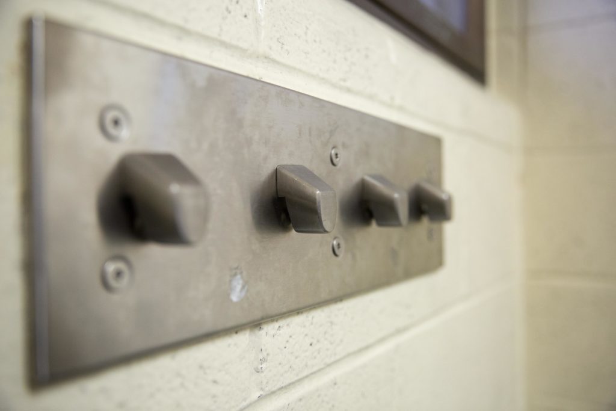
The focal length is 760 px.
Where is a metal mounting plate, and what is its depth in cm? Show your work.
Position in the image: (236, 199)
Endpoints: (33, 196), (440, 227)
Apparent size = sqrt((440 - 33)^2 + (227 - 196)^2) = 408 px
True size ≈ 23.0 cm
Depth = focal length * true size / apparent size = 760 * 23.0 / 408 = 42.8 cm
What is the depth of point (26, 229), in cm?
36.4
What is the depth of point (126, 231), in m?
0.394
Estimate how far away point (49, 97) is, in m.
0.364
